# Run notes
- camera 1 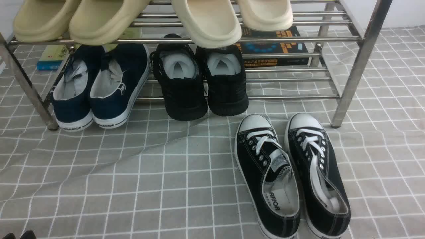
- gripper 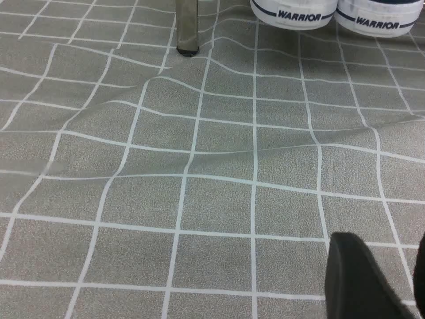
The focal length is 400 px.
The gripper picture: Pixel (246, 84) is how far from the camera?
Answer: Pixel (246, 84) lies at roughly 375 millimetres from the camera.
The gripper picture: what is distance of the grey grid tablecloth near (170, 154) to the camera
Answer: Measured from the camera, the grey grid tablecloth near (170, 154) is 300 millimetres away.
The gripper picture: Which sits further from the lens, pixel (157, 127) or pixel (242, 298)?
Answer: Between pixel (242, 298) and pixel (157, 127), the greater distance from the camera belongs to pixel (157, 127).
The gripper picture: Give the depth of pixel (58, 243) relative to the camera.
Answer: Pixel (58, 243) is at a depth of 242 millimetres.
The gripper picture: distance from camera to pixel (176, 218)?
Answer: The camera sees pixel (176, 218) at a depth of 258 millimetres.
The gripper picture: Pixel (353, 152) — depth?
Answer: Pixel (353, 152) is at a depth of 307 millimetres.
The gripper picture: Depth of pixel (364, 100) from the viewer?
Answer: Along the camera's viewing axis, pixel (364, 100) is 370 millimetres out.
